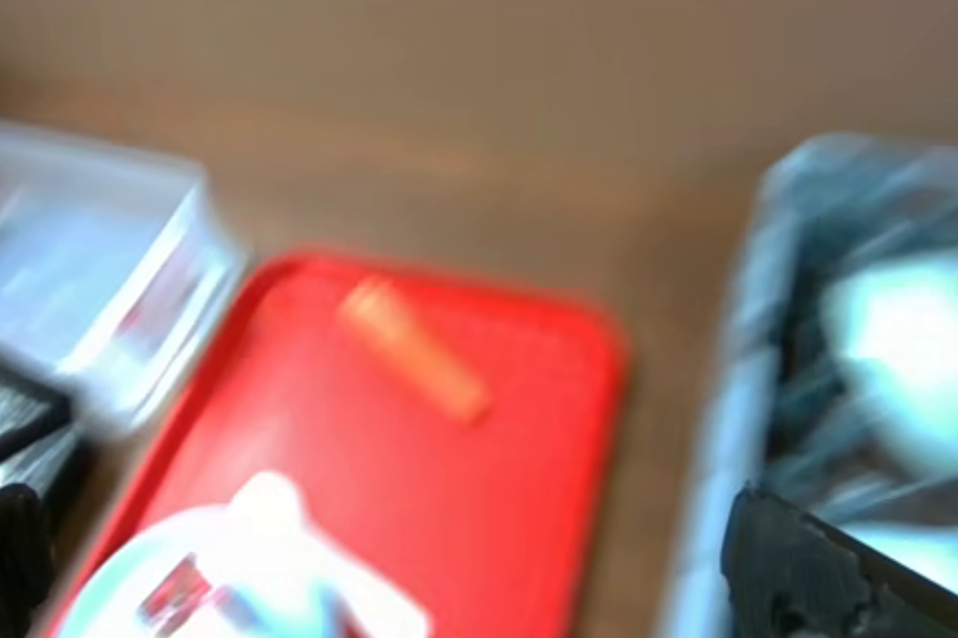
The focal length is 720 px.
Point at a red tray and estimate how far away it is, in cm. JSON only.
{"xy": [449, 500], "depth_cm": 46.2}
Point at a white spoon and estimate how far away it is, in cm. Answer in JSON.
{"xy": [389, 617], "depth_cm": 42.1}
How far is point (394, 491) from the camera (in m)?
0.474
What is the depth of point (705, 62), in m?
0.484
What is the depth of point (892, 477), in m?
0.409
